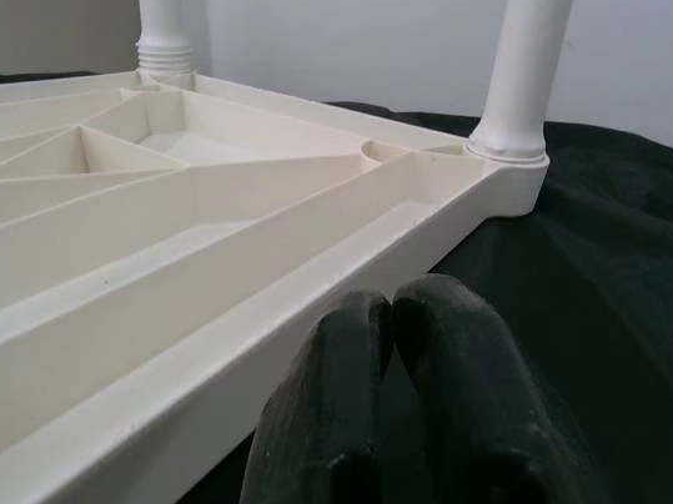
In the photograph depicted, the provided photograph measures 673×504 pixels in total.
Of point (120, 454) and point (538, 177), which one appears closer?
point (120, 454)

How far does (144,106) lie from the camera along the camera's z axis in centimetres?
37.6

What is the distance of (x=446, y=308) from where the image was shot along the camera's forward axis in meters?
0.078

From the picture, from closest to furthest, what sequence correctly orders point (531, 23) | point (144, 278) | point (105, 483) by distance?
1. point (105, 483)
2. point (144, 278)
3. point (531, 23)

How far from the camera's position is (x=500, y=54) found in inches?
9.93

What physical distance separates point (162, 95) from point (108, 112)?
52 millimetres

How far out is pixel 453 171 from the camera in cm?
27.1

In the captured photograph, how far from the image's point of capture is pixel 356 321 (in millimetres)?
76

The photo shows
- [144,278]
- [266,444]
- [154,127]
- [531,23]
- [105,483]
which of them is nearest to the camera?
[266,444]

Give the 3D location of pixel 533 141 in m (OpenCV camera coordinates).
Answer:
(0.103, -0.058, 0.260)

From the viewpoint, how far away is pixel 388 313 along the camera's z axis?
0.089 meters

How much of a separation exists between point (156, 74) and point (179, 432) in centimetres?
34.0

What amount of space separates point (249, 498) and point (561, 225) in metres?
0.265

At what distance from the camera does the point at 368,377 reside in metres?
0.065

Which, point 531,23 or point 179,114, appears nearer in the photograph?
point 531,23

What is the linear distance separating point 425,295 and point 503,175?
19.7 centimetres

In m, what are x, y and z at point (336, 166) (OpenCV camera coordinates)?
(0.000, -0.046, 0.272)

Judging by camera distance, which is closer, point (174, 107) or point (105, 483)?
point (105, 483)

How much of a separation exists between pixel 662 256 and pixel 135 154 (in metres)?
0.273

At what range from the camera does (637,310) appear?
0.680 ft

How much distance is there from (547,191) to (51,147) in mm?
284

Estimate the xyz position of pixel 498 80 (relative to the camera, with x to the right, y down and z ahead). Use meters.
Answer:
(0.083, -0.088, 0.255)

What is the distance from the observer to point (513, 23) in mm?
240
